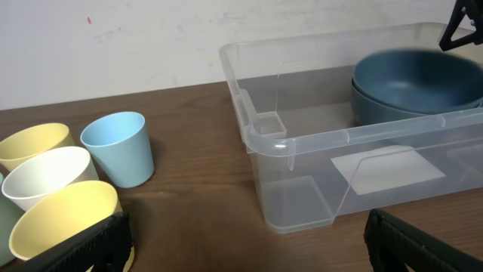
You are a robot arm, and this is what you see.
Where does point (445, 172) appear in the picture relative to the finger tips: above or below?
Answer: above
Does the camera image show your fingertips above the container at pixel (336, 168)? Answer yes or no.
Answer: no
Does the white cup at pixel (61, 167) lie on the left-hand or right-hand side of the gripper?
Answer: left
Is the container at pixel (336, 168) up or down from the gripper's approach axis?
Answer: down
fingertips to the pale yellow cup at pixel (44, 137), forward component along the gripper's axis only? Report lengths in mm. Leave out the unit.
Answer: 216
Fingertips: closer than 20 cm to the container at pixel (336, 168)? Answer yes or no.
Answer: yes
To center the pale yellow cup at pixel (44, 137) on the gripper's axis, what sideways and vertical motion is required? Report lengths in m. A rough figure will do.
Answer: left by 0.26; down by 0.07
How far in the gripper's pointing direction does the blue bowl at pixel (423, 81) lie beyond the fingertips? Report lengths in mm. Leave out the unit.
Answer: 330
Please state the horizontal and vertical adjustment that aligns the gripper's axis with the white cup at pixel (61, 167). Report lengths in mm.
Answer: left by 212; down by 85
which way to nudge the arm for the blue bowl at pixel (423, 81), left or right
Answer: right
